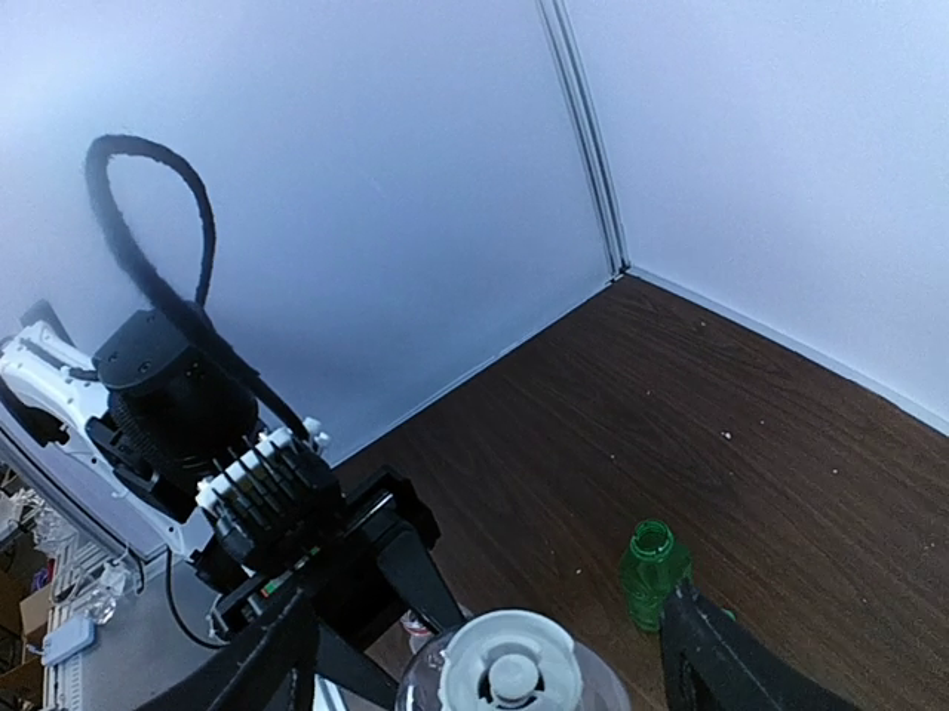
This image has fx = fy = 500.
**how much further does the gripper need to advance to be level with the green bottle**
Looks like 6.9 inches.

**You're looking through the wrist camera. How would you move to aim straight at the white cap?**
0.2 inches to the right and 0.2 inches down, roughly.

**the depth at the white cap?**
3.5 inches, roughly.

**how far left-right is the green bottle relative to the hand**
4.9 inches to the right.

